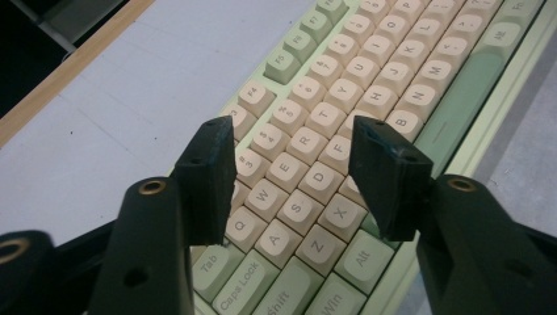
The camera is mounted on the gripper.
- How wide does one of the letter keys measure?
- 0.7 inches
